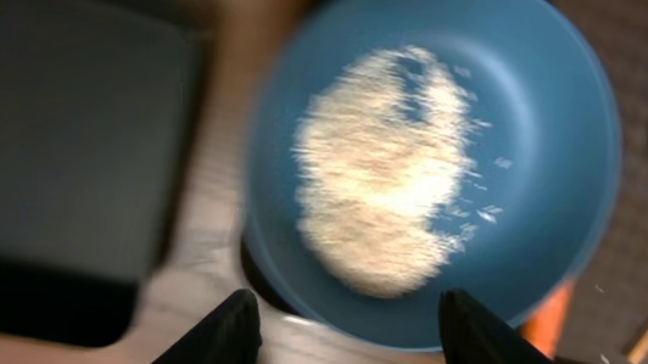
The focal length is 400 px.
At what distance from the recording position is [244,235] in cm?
24.9

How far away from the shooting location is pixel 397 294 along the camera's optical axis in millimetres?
250

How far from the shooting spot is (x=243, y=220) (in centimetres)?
24.7

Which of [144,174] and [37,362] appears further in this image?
[37,362]

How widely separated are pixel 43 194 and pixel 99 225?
1.36 inches

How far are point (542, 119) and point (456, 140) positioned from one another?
5.3cm

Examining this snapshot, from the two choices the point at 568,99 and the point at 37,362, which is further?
the point at 37,362

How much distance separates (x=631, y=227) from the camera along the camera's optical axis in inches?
10.58

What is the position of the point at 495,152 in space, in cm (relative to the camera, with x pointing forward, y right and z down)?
(24.5, 10.9, -1.9)

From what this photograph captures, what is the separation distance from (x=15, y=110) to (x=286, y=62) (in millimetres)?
158

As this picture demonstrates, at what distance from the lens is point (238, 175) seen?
0.24 m

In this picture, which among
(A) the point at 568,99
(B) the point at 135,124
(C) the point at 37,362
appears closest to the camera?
(A) the point at 568,99

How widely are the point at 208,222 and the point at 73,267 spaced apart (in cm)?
8.4

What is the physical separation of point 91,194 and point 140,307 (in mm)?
77

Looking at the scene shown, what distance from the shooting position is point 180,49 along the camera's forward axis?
0.736 feet

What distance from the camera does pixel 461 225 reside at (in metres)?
0.25

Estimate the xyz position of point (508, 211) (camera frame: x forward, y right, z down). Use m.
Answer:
(0.251, 0.120, 0.019)

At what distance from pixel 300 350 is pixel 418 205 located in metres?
0.13

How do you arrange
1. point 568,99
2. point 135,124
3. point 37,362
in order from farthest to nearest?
point 37,362 → point 135,124 → point 568,99

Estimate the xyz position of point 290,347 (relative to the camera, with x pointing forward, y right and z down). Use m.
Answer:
(0.271, -0.022, 0.111)

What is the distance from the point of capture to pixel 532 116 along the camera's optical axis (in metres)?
0.23

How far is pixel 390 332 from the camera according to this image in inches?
8.88
